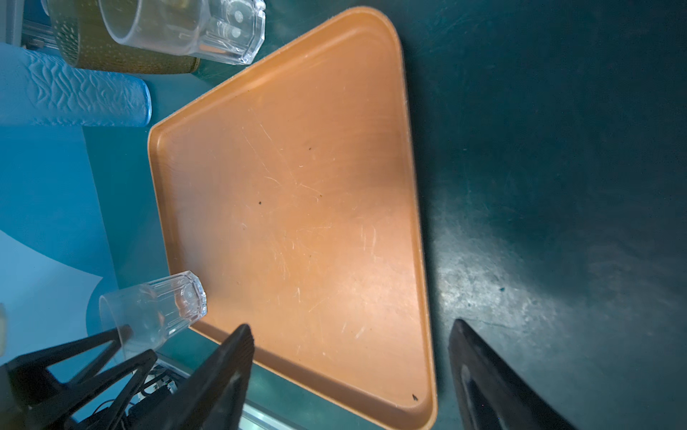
[request] Quick one: in the hand's frame, is the orange tray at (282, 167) up or down from the tool line, and how far?
[reply] up by 0.5 inches
[request] gripper to the orange tray: go left or go right?
[reply] left
